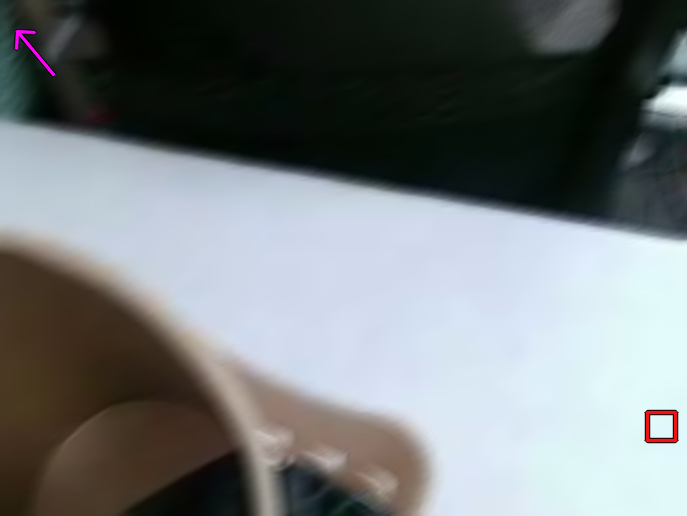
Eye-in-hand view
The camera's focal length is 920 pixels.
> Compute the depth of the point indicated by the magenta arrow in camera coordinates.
It's roughly 126 cm from the lens.
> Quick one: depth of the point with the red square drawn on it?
The depth is 40 cm.
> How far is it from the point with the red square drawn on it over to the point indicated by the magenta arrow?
~110 cm
